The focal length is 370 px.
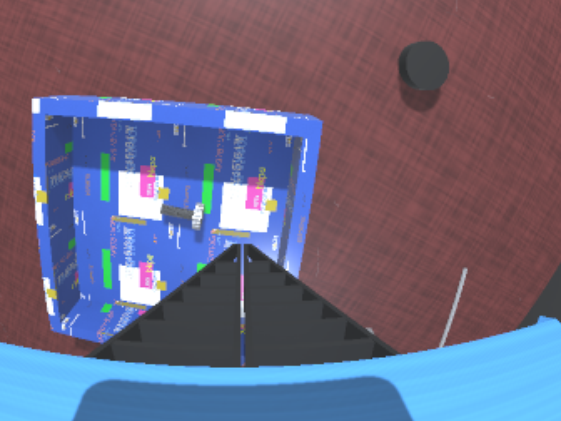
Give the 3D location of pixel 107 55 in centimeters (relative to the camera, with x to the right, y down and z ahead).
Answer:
(-9.2, -8.3, 17.2)

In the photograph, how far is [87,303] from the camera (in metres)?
0.214

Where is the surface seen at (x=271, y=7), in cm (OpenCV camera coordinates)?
(-0.2, -10.4, 17.0)

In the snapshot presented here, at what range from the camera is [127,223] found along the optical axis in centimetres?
20.1

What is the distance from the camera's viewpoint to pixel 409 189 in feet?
0.683

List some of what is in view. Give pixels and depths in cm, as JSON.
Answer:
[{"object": "tray", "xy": [146, 171], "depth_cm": 19.2}, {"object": "cap", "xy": [423, 65], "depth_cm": 17.4}, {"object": "hex key", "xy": [453, 308], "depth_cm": 23.7}, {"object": "bolt", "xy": [186, 213], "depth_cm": 19.2}]

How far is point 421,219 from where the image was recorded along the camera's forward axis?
21.5cm

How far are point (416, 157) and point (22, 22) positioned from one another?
0.806 ft

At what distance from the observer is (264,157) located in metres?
0.194

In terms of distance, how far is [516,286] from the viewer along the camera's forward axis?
24.0 cm

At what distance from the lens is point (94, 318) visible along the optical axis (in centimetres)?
20.2

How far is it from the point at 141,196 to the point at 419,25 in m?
0.183

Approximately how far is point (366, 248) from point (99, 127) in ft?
0.554

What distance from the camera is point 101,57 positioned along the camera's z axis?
17.2 cm
